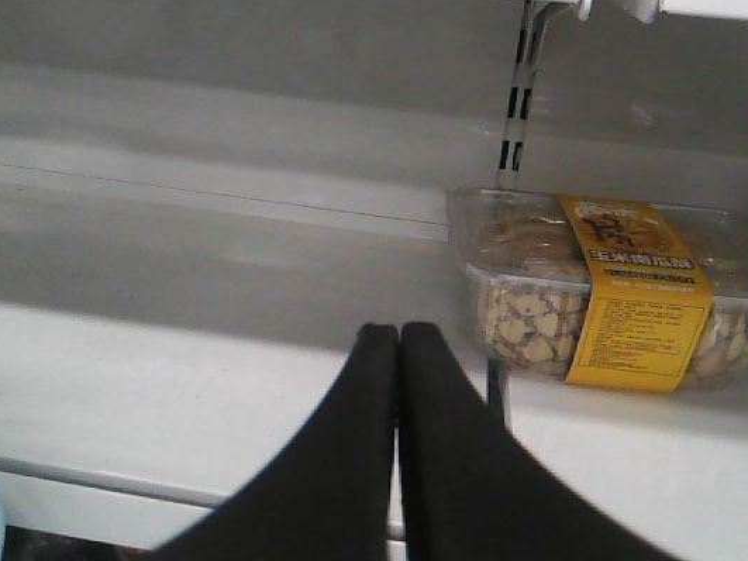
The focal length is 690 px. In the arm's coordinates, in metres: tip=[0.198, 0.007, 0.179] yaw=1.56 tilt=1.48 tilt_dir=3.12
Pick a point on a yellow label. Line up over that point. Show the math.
Yellow label: at (624, 293)
Where the gripper would land: below the picture
Error right in the picture ~ 0.156 m
Error up in the picture ~ 0.259 m
Picture right, in the arm's axes = (cos(yaw), sin(yaw)) = (cos(1.56), sin(1.56)) = (0.011, 1.000)
Picture up, in the arm's axes = (-sin(yaw), cos(yaw)) = (-1.000, 0.011)
Move = error right * picture right + error up * picture up = 0.156 * (0.011, 1.000) + 0.259 * (-1.000, 0.011) = (-0.257, 0.159) m
Target = tip + move = (0.198, 0.007) + (-0.257, 0.159) = (-0.059, 0.166) m
Length of the move = sqrt((-0.257)**2 + 0.159**2) = 0.302 m
Already lined up (within 0.02 m)? 0.302 >= 0.02, so no
